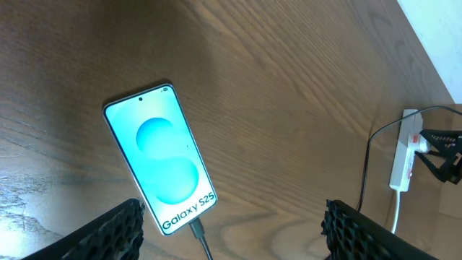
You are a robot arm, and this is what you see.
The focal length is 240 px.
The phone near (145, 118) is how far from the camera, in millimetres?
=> About 223 mm from the camera.
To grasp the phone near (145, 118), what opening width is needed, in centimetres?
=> Something like 6.9 cm.
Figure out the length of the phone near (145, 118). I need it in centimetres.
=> 14.4 cm or so.
